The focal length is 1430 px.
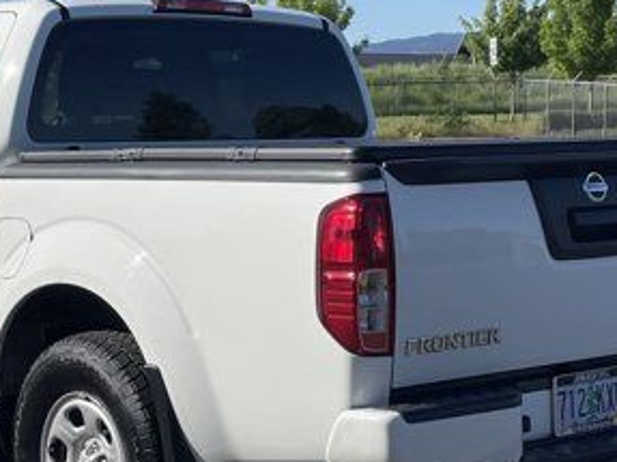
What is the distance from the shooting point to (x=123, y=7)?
18.7 ft

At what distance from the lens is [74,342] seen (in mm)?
4750

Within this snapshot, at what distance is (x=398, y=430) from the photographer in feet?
12.9

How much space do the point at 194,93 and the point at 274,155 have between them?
177cm

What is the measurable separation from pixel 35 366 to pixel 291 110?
6.07 ft

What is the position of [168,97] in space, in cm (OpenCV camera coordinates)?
(-57, -54, 578)

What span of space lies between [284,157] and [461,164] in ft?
1.70

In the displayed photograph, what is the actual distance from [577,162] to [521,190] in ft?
0.92

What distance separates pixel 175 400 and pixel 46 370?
64cm

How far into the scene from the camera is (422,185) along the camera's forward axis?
13.5 feet

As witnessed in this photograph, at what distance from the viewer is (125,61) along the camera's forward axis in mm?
5678

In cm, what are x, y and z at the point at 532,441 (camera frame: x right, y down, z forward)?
(68, 65, 441)

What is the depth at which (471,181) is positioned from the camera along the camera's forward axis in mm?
4239

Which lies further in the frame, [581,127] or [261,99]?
[581,127]

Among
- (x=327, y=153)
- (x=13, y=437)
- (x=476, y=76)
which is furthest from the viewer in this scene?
(x=476, y=76)

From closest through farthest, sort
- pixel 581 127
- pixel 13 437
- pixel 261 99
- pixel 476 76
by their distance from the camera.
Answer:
pixel 13 437 < pixel 261 99 < pixel 581 127 < pixel 476 76

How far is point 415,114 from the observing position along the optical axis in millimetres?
53499

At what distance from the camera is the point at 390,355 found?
404cm

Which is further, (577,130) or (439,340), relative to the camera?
(577,130)

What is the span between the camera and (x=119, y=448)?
460 cm

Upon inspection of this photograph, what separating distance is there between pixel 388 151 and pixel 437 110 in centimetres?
5016

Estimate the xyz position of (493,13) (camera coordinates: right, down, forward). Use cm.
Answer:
(779, -918, 6129)

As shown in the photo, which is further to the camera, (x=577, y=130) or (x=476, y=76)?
(x=476, y=76)
